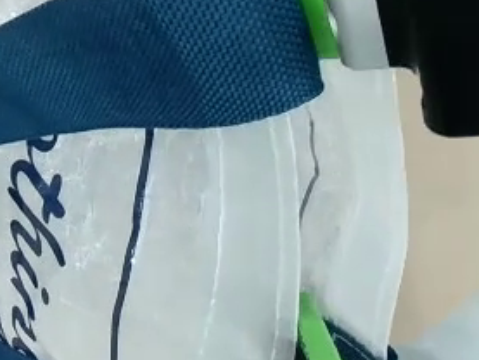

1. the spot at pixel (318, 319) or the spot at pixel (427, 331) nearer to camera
The spot at pixel (318, 319).
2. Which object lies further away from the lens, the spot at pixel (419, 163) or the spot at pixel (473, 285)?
The spot at pixel (473, 285).
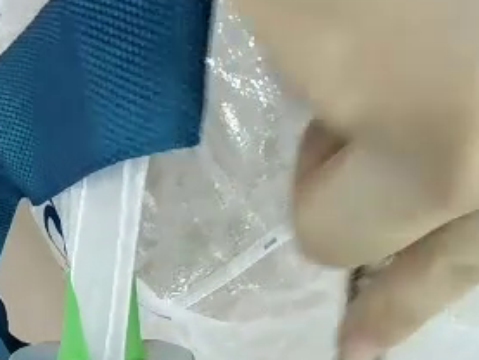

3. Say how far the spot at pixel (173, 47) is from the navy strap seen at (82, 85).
1.8 centimetres.
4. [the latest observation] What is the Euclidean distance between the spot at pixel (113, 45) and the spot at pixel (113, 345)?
5.6 centimetres.
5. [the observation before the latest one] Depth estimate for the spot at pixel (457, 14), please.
9.6 centimetres.
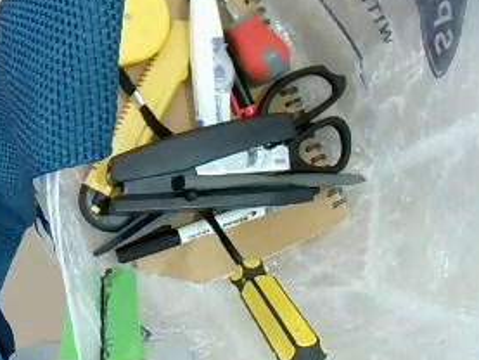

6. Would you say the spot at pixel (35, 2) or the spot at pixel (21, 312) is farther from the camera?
The spot at pixel (21, 312).
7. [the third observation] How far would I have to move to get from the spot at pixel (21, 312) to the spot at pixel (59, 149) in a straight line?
29.9 centimetres.
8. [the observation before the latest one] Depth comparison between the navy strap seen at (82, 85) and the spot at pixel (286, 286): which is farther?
The spot at pixel (286, 286).
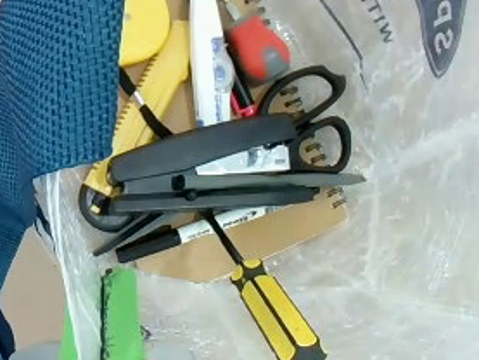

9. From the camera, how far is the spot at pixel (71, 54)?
10.3 centimetres.
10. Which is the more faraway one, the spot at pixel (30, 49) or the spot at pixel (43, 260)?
The spot at pixel (43, 260).
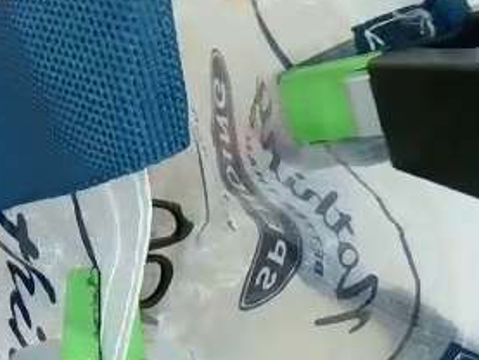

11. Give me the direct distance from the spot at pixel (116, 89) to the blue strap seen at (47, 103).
1.3 centimetres.
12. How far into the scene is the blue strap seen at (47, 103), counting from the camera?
10.6 centimetres.
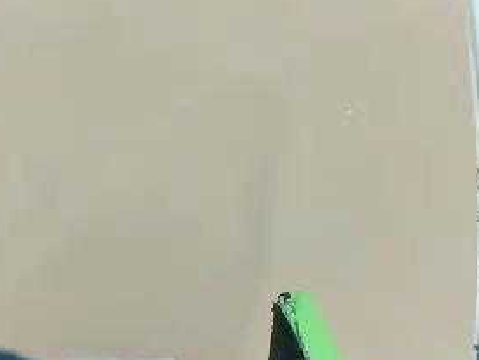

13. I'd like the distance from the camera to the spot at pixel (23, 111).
45.5 centimetres.
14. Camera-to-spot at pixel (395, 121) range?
50.9 centimetres.
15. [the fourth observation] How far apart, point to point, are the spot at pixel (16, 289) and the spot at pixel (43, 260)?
2.6 centimetres.
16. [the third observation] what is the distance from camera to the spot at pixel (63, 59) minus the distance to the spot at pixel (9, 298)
-26.6 centimetres.
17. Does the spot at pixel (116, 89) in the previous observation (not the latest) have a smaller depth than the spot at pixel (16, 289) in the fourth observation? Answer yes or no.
Yes.
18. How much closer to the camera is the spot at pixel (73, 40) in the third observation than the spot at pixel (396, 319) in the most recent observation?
39.2 centimetres.
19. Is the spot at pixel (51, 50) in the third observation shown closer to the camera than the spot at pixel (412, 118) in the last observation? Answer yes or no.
Yes.
